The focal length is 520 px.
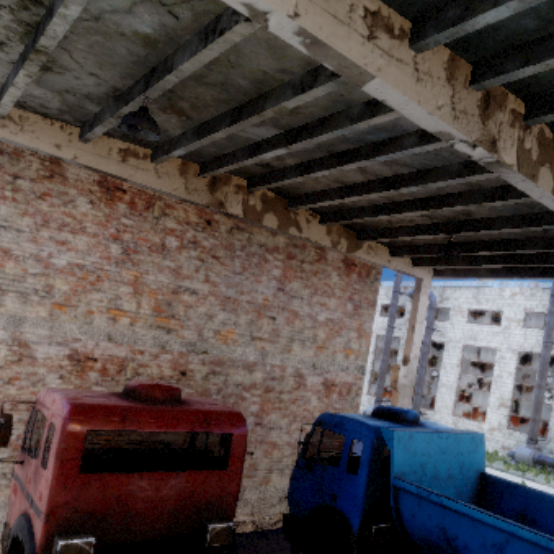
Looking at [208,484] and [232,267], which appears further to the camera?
[232,267]

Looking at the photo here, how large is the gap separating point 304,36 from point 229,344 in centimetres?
904

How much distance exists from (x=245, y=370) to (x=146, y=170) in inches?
199

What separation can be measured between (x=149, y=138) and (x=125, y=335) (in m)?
4.98

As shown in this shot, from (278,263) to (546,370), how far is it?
2211 cm

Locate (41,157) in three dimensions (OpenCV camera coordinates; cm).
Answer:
(-421, -208, 1107)

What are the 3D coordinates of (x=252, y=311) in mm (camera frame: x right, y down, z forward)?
(-527, 929, 13313)

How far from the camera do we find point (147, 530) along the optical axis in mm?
7869

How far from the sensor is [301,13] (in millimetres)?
4709

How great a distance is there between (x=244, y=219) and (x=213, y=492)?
6.31 metres

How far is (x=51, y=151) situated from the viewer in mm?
10434

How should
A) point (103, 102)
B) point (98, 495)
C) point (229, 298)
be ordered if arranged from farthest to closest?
point (229, 298) > point (103, 102) > point (98, 495)

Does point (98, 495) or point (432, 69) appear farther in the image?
point (98, 495)

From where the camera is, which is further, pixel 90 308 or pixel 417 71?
pixel 90 308

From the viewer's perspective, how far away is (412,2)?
5168mm

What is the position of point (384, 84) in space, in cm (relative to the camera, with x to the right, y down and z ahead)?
(108, -182, 524)

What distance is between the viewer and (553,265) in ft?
37.7

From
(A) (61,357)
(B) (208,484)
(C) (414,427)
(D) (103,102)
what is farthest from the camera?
(A) (61,357)

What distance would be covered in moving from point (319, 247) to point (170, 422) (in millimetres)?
7508

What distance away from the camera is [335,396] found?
1466 centimetres

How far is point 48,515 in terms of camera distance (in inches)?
283

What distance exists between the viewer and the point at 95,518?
7493 millimetres

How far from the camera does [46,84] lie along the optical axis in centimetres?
895
